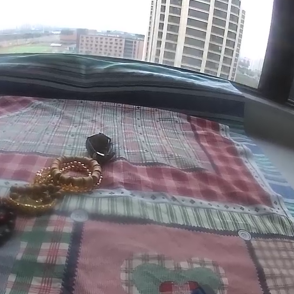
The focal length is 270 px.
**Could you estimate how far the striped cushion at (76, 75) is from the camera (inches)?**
The depth is 29.1 in.

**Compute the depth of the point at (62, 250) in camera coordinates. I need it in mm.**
About 268 mm.

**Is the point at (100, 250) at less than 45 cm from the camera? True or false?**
True.

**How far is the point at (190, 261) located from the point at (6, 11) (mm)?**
My estimate is 956 mm.

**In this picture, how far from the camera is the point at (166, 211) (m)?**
I'd estimate 0.379 m.

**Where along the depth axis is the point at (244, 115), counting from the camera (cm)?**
That's 83.8 cm.

